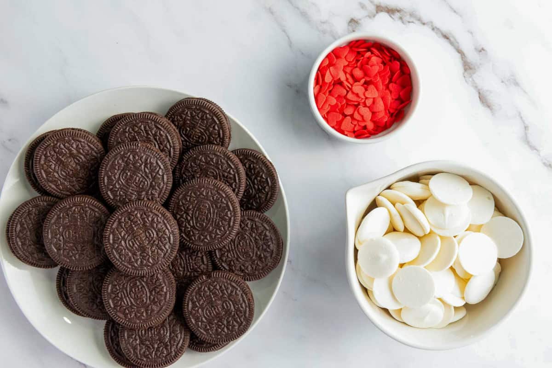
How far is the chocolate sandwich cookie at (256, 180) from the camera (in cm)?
55.2
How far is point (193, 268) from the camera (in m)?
0.553
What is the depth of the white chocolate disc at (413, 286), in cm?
51.8
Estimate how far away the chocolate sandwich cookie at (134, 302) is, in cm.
53.9
